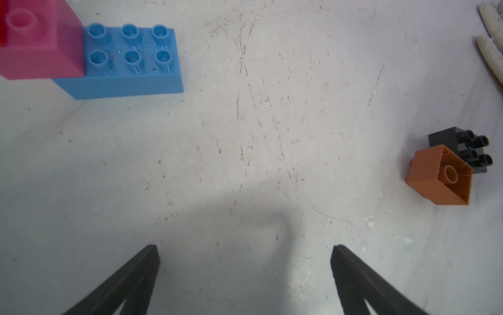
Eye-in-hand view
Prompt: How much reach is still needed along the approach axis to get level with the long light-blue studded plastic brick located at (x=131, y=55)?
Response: About 50 mm.

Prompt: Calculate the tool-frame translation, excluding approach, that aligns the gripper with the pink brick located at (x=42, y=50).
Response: Left: 86 mm and up: 91 mm.

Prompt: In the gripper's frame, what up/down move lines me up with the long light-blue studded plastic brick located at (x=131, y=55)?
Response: Up: 90 mm.

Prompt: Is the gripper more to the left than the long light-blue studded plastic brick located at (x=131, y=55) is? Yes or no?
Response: No.

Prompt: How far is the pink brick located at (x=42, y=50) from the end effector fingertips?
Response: About 128 mm.

